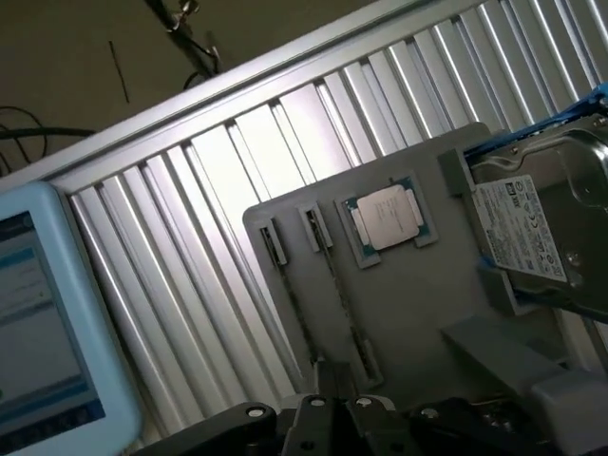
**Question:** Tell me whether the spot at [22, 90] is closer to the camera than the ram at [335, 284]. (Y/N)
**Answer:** N

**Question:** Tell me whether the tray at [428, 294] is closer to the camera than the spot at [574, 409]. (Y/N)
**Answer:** N

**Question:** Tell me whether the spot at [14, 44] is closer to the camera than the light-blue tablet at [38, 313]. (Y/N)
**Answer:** N

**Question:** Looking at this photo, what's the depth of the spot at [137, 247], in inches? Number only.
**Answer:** 12.2

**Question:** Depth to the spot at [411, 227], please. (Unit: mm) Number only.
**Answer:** 282

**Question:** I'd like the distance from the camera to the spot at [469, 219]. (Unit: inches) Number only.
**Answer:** 11.4

